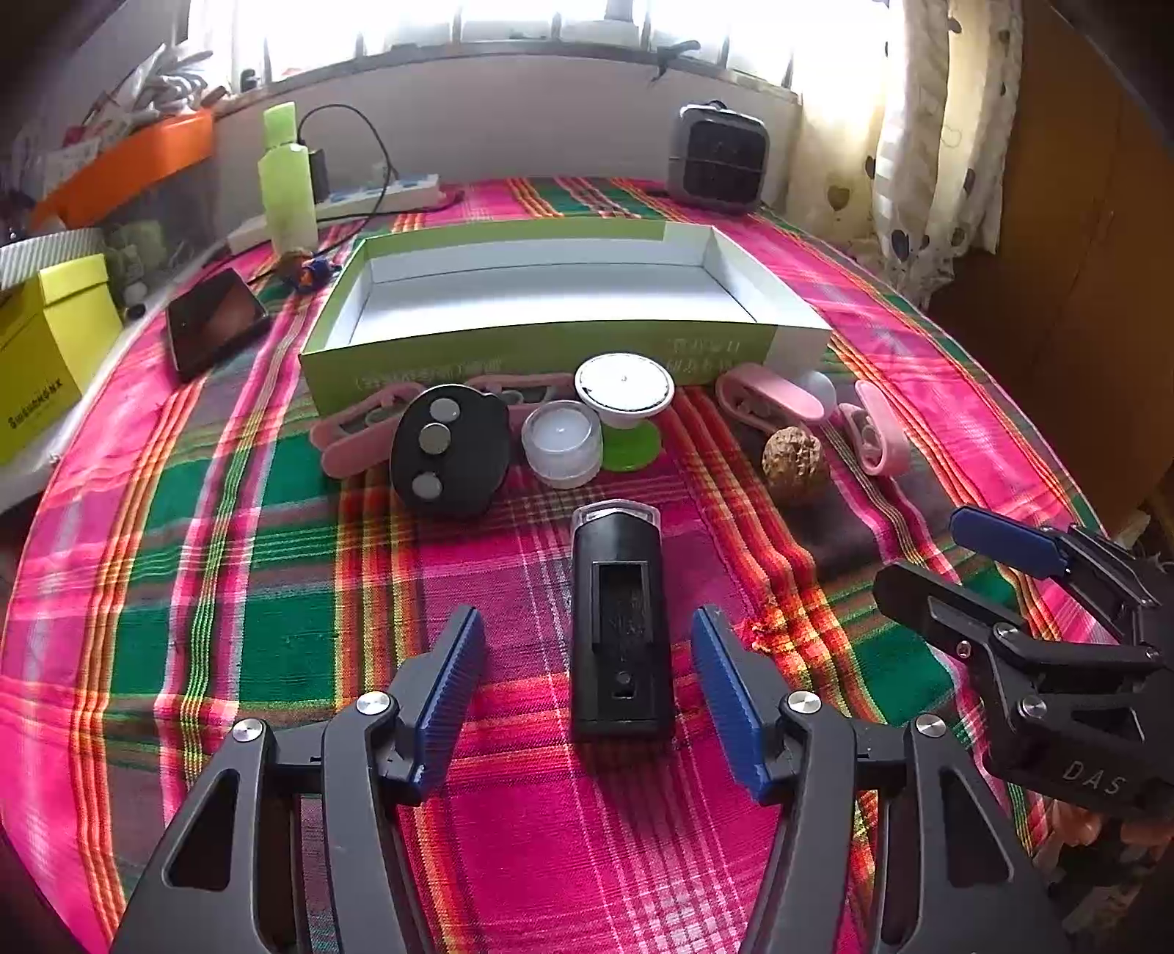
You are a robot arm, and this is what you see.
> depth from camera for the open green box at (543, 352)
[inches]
6.7
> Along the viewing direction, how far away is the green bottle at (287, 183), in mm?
252
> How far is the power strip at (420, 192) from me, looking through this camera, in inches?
14.7
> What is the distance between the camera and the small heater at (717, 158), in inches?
15.3
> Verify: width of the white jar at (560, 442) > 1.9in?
No.
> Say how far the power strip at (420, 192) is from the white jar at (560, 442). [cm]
41.5
